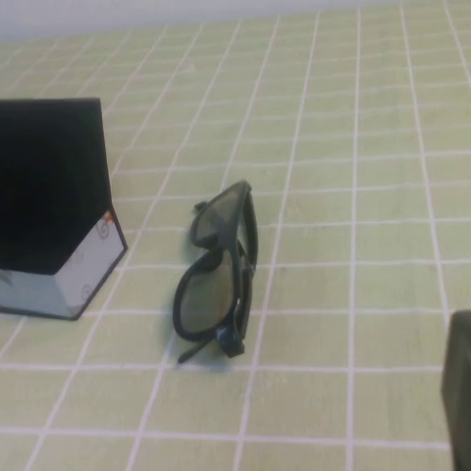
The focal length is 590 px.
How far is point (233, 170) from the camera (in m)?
0.468
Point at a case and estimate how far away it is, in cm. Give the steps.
Location: (28, 217)
Edges: (41, 100), (41, 315)
Apparent span = 315 - 100 = 215 px
Actual span ≈ 12.8 cm
Depth = focal length · actual span / apparent span = 590 · 12.8 / 215 = 35.1 cm
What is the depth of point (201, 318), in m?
0.336
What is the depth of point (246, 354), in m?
0.311
